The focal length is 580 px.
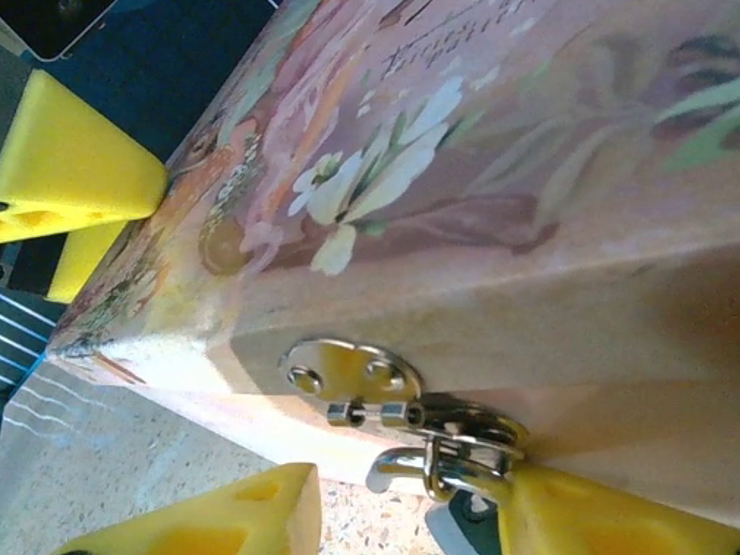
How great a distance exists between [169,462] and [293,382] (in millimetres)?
210

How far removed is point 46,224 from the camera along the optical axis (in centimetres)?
15.0

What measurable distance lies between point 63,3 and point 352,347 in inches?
8.08

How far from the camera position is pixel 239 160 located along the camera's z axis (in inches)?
4.99

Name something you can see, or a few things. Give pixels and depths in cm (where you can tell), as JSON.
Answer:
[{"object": "round silver hasp", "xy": [349, 368], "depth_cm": 6.9}, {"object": "pink illustrated tin", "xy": [630, 333]}]

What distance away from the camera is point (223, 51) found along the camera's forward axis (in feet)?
2.146

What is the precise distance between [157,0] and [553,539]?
0.681m

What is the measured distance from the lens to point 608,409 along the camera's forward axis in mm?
61

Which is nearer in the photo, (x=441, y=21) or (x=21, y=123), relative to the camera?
(x=441, y=21)

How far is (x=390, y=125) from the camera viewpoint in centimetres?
8.0

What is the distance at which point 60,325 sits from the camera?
151mm

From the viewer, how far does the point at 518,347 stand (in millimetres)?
52

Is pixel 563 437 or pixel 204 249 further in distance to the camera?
pixel 204 249

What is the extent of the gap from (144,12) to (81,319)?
577 mm

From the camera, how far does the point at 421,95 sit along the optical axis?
78mm

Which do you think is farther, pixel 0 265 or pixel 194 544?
pixel 0 265

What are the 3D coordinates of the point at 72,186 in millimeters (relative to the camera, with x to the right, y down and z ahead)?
(-72, -22, 142)

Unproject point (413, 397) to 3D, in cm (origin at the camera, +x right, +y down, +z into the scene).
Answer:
(0.5, 1.5, 7.1)
